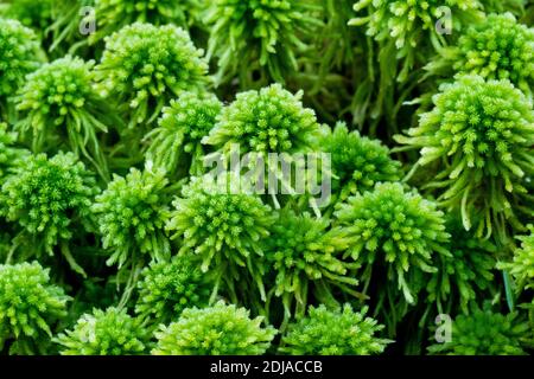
Prompt: what depth is the rosette of moss branches at x=394, y=243 at
A rough figure will do.
Response: 195 millimetres, roughly.

Prompt: How far from the camera would you say the surface at x=171, y=145 is? A rough figure will do.
Response: I'd estimate 204 millimetres.

Prompt: Checking: how far is the surface at x=484, y=143 from my camera right now? A rough figure will do.
Response: 194 millimetres.

Prompt: Is the surface at x=508, y=140 more distant from the camera than 400 millimetres? Yes or no?
Response: No.

Prompt: The rosette of moss branches at x=394, y=243 is how far from the surface at x=508, y=140? A rough figure will do.
Response: Roughly 23 millimetres in a straight line.

Prompt: Quick one: depth of the surface at x=63, y=82? A rough figure will do.
Response: 209 millimetres or so.

Prompt: Say how far the surface at x=171, y=145 is from the surface at x=484, y=143. A rough figure will do.
Response: I'd say 48 millimetres.

